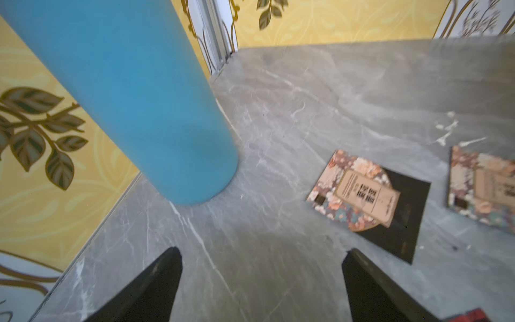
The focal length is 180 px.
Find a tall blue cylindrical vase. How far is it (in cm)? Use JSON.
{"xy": [125, 91], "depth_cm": 10.7}
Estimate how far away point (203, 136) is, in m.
0.155
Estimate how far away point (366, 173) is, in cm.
18.9
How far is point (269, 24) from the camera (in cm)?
41.3
